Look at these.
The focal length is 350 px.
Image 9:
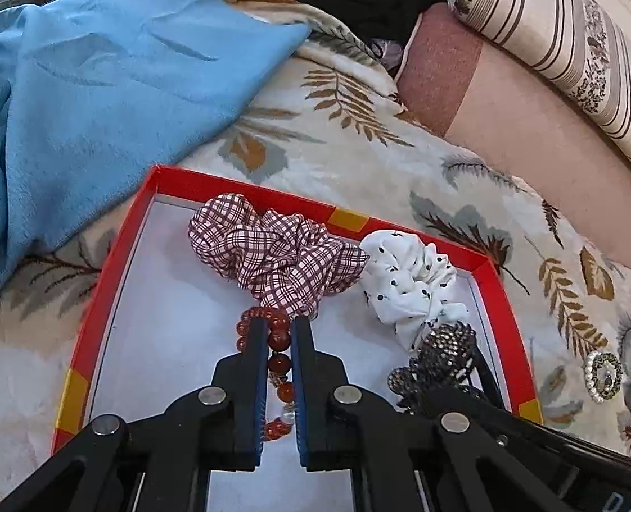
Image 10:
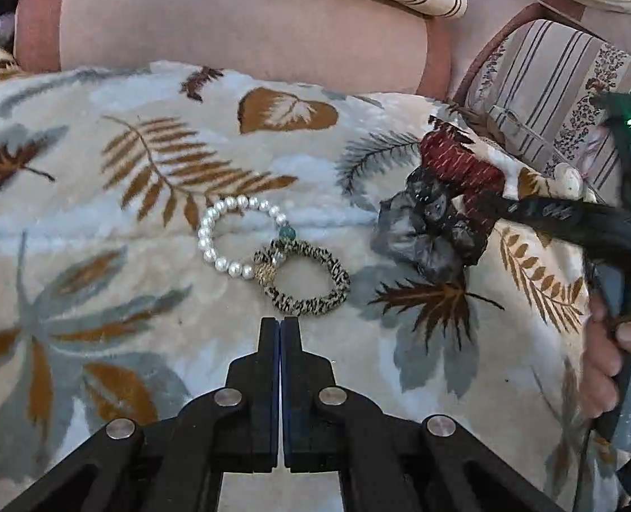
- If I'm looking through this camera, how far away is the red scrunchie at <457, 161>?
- Somewhere near 25.4 centimetres.
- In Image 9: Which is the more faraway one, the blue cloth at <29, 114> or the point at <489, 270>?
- Looks like the point at <489, 270>.
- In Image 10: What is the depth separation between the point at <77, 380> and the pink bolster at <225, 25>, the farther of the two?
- By about 27.7 centimetres.
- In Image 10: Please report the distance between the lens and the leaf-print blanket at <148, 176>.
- The camera is 24.0 centimetres from the leaf-print blanket at <148, 176>.
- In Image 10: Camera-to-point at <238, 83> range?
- Depth: 40.3 centimetres.
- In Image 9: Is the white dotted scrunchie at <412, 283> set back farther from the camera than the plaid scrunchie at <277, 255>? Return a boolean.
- true
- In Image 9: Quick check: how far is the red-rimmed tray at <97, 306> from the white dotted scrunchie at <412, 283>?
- About 16.5 centimetres.
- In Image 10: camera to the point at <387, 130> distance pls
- It's roughly 43.6 centimetres from the lens.
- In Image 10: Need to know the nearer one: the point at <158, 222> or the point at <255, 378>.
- The point at <255, 378> sits closer.
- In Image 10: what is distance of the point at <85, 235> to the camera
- It's 18.5 centimetres away.
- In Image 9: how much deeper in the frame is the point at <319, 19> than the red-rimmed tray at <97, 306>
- Around 31.8 centimetres, I think.
